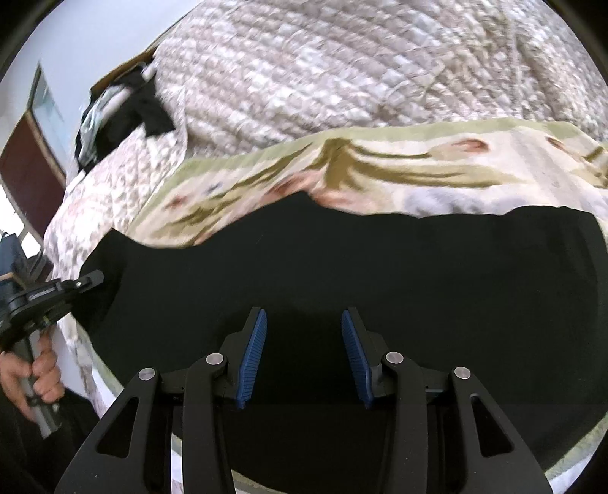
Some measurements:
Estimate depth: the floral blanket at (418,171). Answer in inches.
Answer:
8.1
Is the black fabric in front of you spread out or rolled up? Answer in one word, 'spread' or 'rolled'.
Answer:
spread
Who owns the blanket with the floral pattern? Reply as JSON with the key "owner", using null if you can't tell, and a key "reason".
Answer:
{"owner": null, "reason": "The photo does not show who owns the blanket."}
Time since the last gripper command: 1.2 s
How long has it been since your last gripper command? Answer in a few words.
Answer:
1.2 seconds
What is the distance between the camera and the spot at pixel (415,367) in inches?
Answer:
2.7
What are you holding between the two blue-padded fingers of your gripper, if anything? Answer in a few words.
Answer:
Nothing, the fingers are apart
